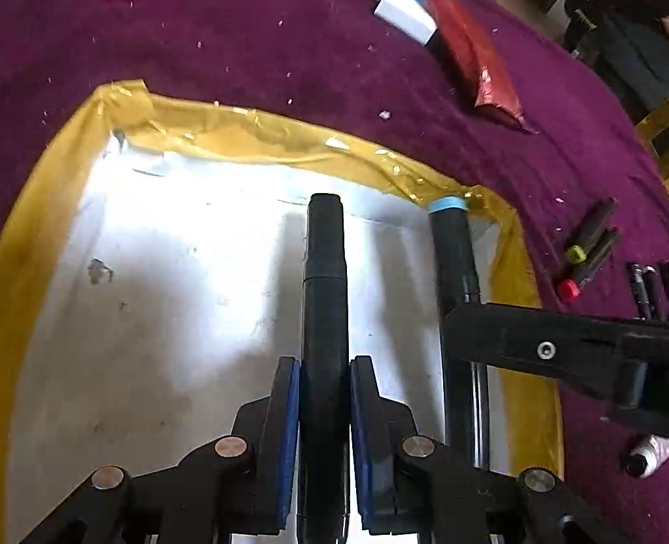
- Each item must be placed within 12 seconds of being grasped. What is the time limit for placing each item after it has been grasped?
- 12 seconds.
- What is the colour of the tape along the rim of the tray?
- Yellow.
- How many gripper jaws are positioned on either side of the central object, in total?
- There are two gripper jaws.
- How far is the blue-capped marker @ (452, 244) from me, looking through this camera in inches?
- 5.8 inches.
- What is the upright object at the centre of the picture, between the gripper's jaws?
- It is a black marker pen.
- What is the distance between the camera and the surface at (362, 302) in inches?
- 6.5 inches.
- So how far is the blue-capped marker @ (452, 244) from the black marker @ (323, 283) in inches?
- 2.1 inches.
